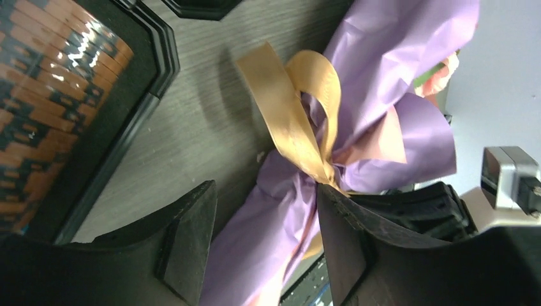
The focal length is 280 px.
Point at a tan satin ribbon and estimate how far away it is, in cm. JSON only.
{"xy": [277, 82], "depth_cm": 15.8}
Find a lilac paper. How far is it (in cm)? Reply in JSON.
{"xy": [397, 35], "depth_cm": 19.1}
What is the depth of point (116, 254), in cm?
5.2
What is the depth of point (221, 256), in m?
0.17
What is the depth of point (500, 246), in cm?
3.5
